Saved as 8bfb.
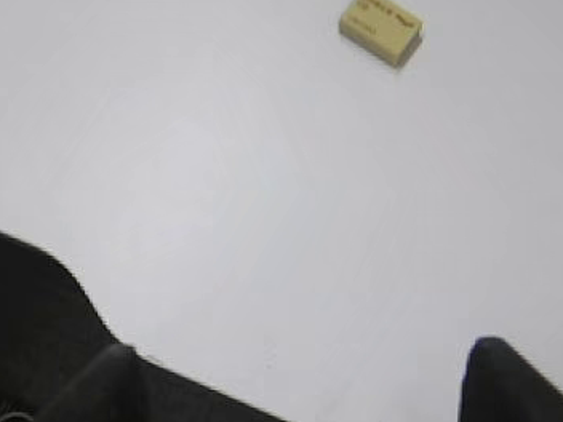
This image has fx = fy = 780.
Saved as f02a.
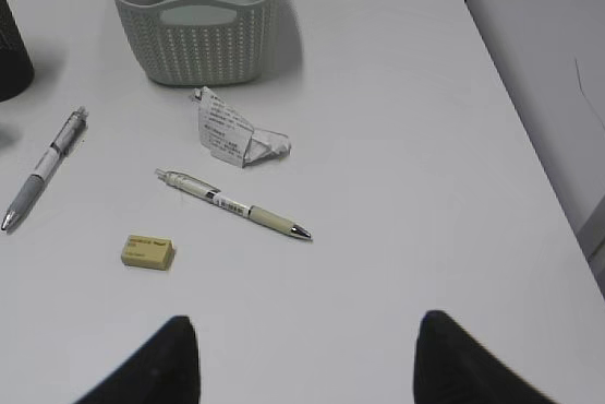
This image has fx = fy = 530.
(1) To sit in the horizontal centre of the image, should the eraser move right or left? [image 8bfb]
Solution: left
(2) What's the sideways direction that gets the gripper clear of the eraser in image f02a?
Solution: right
